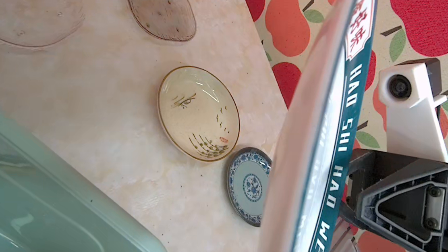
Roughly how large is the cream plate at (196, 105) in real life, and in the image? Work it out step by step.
Real size ≈ 17.9 cm
Edges: (172, 71), (225, 156)
Size in the image = sqrt((225 - 172)^2 + (156 - 71)^2) = 100 px
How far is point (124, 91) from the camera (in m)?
0.45
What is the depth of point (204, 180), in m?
0.50
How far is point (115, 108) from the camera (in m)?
0.43
